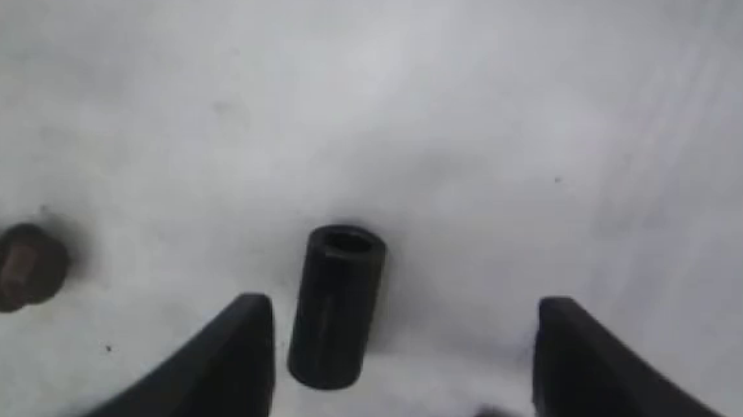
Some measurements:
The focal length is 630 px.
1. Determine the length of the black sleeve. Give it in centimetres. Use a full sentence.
In the real world, the longest dimension of the black sleeve is about 3.9 cm.
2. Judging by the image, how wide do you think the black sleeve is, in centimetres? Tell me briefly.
For the black sleeve, the width is 1.8 cm.
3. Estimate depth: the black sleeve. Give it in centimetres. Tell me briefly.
The camera depth at the black sleeve is 14.4 cm.
